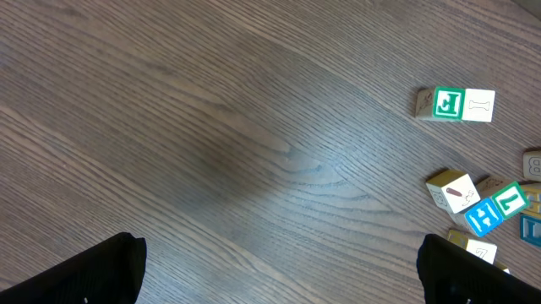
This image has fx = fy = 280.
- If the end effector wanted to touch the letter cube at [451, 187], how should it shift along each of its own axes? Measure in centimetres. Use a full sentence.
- In the end effector's own frame, reaching the letter cube at [451, 187] takes a move of 18 cm to the right, 8 cm down and 16 cm forward.
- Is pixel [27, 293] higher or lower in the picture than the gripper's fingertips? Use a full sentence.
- Pixel [27, 293] is lower in the picture.
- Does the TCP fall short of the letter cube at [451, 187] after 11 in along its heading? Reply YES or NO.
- NO.
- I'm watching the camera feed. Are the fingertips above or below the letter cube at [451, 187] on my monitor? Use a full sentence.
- The fingertips appear below the letter cube at [451, 187] in the photo.
